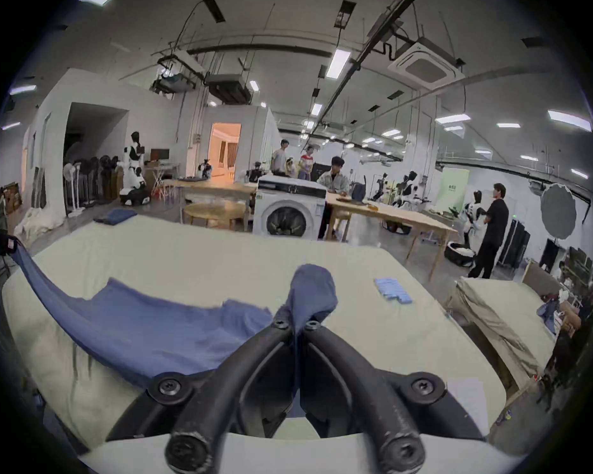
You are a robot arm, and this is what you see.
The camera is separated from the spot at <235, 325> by 0.42 m.
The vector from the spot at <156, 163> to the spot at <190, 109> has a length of 2.29 m.
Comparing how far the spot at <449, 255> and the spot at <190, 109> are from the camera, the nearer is the spot at <449, 255>.
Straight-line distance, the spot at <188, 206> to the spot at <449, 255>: 4.55 m.
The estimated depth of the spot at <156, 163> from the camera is 3.84 m.
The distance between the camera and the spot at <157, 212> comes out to 2.66 m.
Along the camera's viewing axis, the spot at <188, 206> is 1.85 m out.
